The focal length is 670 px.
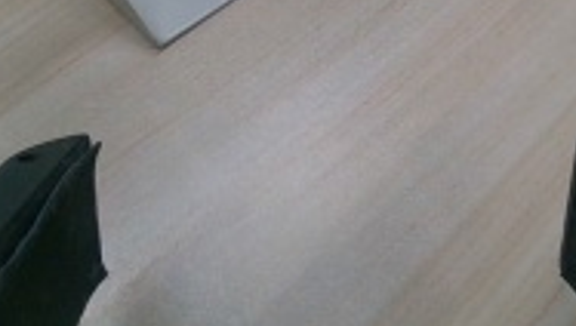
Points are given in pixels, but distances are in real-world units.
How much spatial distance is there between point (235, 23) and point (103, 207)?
5.2cm

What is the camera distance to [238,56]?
0.15 m

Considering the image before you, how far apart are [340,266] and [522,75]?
0.203 ft

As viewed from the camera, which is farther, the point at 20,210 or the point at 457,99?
the point at 457,99

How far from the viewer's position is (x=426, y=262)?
13.1cm

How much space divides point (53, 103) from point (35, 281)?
7.3 centimetres

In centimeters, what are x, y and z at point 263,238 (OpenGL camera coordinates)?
(-0.5, -1.4, -13.0)

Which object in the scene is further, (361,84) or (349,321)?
(361,84)

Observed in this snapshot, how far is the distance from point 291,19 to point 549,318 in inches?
3.26

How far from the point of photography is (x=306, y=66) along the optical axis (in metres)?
0.15

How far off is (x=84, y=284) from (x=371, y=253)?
0.190 ft

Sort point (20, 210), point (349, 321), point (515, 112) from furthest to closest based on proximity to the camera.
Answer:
point (515, 112) > point (349, 321) > point (20, 210)

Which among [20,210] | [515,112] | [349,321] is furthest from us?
[515,112]

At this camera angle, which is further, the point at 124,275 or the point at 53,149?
the point at 124,275

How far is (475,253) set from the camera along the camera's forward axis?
0.13 m

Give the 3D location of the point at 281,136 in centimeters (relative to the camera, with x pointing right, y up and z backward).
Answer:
(-0.1, 0.6, -14.0)

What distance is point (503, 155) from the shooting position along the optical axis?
142mm

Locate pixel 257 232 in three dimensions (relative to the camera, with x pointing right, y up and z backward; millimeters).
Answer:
(-6, -13, -131)

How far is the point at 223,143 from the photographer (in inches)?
5.45

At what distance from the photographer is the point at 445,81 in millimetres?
149

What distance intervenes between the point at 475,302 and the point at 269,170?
47mm

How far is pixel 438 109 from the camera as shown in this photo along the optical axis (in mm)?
145

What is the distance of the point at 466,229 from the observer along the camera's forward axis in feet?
0.44
